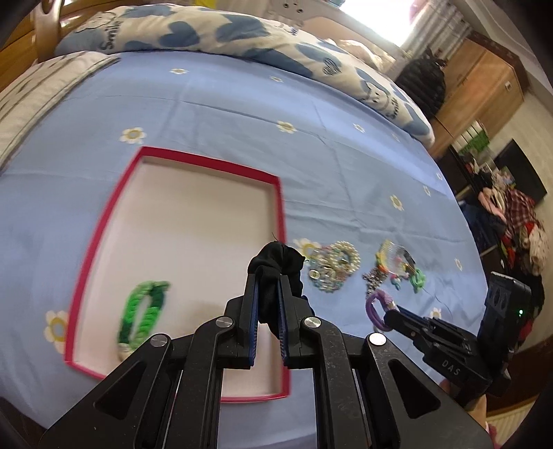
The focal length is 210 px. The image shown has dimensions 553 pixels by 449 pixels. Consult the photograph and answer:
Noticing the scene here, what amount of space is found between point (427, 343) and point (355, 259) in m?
0.18

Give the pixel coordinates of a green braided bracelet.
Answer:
[141,311]

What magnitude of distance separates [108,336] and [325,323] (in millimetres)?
202

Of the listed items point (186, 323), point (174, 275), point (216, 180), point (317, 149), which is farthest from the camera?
point (317, 149)

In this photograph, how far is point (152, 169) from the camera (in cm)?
26.8

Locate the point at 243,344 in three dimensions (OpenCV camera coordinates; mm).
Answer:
(-9, 42, 69)

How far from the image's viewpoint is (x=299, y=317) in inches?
3.26

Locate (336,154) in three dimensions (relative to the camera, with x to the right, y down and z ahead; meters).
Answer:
(0.162, -0.172, 0.461)

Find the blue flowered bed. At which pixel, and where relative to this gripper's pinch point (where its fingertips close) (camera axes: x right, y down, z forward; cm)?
(241,114), offset (-5.4, -27.8, 28.0)

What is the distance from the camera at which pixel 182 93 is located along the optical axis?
0.39 metres

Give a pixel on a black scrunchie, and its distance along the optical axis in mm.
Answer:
[276,266], 128 mm

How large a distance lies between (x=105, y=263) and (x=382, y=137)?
88.8 centimetres

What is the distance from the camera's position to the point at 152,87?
363 mm

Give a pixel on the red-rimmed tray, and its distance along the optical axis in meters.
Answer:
[278,208], 0.287 meters

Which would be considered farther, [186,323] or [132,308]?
[186,323]

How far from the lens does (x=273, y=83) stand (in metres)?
0.57

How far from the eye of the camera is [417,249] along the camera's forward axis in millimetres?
410

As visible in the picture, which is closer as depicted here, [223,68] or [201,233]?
[201,233]

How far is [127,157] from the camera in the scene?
259 mm

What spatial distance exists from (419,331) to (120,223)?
0.34 meters

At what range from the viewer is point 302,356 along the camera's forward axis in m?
0.07
